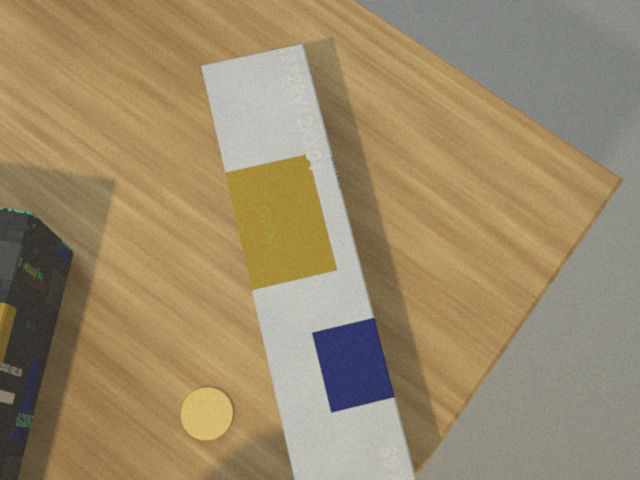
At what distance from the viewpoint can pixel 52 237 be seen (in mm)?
355

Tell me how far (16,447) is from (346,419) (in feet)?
0.44

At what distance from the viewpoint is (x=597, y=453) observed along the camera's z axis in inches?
44.71

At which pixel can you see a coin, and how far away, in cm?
(206, 414), 36.7 cm

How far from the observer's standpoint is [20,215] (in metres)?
0.33

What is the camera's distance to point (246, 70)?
0.37 metres

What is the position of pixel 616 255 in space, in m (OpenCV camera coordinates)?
(0.403, 0.021, 1.203)

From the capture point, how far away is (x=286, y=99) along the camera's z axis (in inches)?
14.36

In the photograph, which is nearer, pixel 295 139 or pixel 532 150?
pixel 295 139

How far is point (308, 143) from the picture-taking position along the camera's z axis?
36.0 centimetres

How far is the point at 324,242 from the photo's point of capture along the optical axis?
1.146 ft

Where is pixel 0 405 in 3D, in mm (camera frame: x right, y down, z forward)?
(-119, 61, 329)

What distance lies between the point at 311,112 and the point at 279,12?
7.8 cm

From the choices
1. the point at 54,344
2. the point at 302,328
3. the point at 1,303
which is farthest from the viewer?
the point at 54,344

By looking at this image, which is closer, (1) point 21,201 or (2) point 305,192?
(2) point 305,192

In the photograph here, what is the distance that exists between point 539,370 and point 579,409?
0.07 metres

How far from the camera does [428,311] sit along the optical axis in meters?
0.38

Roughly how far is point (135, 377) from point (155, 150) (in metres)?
0.10
